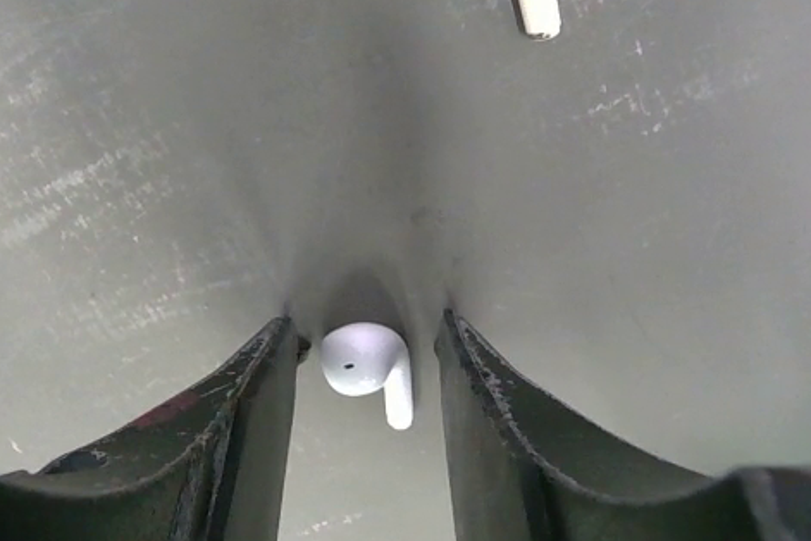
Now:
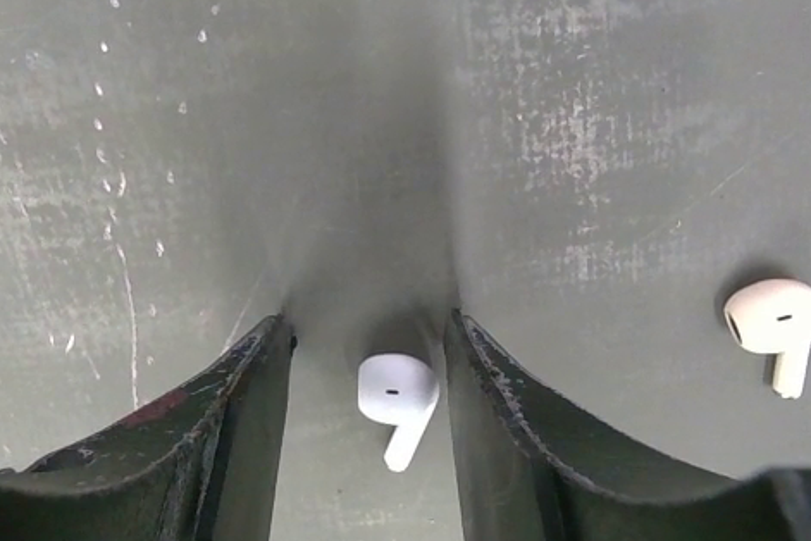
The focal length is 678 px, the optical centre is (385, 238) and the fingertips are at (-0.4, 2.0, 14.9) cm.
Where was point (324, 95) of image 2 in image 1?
out of view
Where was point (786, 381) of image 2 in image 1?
[535, 15]
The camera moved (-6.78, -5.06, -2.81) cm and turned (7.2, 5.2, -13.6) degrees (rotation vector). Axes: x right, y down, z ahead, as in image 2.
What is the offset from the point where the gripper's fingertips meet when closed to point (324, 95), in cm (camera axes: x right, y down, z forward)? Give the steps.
Match in image 1: out of view, so can't triangulate
Depth ≈ 13.4 cm
Right of the camera = (x - centre x) * depth / focal length = (324 - 385) * 13.4 / 678 = -1.2 cm
Down from the camera = (y - centre y) * depth / focal length = (95 - 238) * 13.4 / 678 = -2.8 cm
Offset = (right, down, depth) - fingertips = (-1.2, -2.8, 13.4) - (-0.4, 2.0, 14.9) = (-0.8, -4.8, -1.5) cm
Would closing now pinch that exact spot? no
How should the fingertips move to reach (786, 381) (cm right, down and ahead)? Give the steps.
Match in image 1: (535, 15)
Lens distortion: small
Without the rotation = (535, 15) rotated by (-7.2, -5.2, 13.6) degrees = (505, 141)
Shift in x = 505 - 786 = -281 px
Pixels from centre = 505 - 385 = 120 px
Depth = (focal length * move right - pixels from centre * move ahead) / shift = (678 * (-6.78) - 120 * (-2.81)) / (-281) = (-4596.84 - (-337.2)) / (-281) = -4259.64 / (-281) = 15.2 cm
Right of the camera = (x - centre x) * depth / focal length = (786 - 385) * 15.2 / 678 = 9.0 cm
Down from the camera = (y - centre y) * depth / focal length = (381 - 238) * 15.2 / 678 = 3.2 cm
Offset = (right, down, depth) - fingertips = (9.0, 3.2, 15.2) - (-0.4, 2.0, 14.9) = (9.4, 1.2, 0.3) cm
Would closing now pinch that exact spot? no
